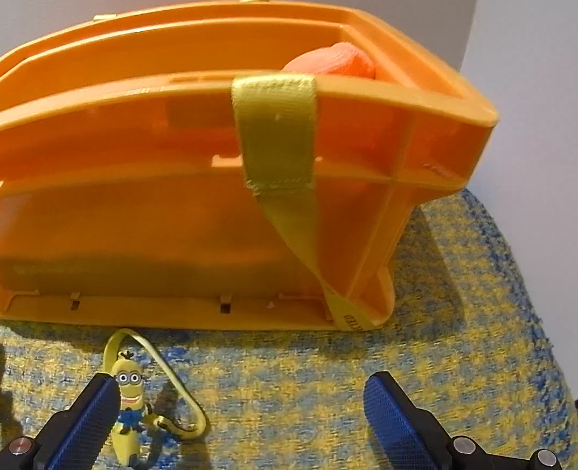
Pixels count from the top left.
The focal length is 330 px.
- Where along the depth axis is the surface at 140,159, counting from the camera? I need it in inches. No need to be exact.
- The depth is 4in.
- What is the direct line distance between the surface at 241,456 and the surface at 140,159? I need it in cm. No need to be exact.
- Best guess: 13cm.
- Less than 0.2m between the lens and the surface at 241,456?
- Yes.
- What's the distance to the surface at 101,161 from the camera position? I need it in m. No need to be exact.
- The camera is 0.09m from the surface at 101,161.
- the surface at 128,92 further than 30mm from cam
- Yes.
